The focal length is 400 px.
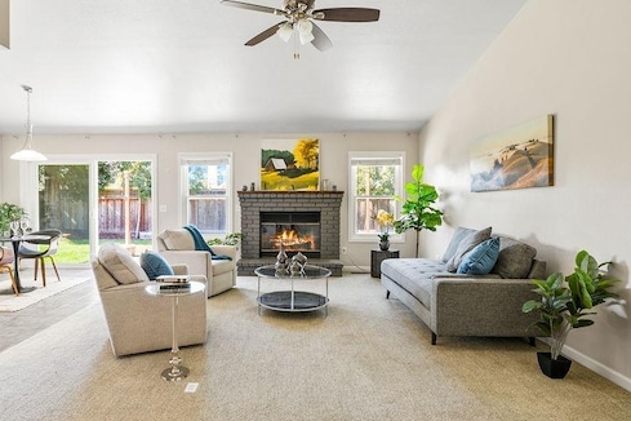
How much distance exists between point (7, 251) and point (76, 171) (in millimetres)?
2177

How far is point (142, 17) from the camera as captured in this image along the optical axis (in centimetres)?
396

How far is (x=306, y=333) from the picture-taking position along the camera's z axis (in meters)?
3.78

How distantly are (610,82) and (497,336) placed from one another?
6.88 feet

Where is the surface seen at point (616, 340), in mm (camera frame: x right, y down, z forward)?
(2071, 900, 3003)

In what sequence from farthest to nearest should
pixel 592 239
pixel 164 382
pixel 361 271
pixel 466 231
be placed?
pixel 361 271, pixel 466 231, pixel 592 239, pixel 164 382

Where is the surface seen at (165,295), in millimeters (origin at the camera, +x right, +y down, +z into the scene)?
(-1021, 573, 2649)

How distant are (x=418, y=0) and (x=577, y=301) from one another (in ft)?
9.64

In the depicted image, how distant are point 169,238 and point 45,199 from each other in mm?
3793

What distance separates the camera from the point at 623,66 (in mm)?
2917

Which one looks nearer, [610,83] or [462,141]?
[610,83]

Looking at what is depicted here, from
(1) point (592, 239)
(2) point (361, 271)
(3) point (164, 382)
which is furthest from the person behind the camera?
(2) point (361, 271)

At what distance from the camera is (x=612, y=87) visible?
9.91 feet

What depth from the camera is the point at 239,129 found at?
23.3 feet

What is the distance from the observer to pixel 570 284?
2.92 meters

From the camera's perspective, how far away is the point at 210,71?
512cm

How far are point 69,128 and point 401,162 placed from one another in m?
6.02

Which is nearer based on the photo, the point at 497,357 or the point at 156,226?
the point at 497,357

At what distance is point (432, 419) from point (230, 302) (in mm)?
3001

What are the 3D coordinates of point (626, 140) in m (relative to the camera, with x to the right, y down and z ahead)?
(2.07, -0.47, 2.90)

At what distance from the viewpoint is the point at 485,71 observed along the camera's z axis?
4.96m

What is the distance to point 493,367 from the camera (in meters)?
3.17

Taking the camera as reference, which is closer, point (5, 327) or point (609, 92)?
point (609, 92)
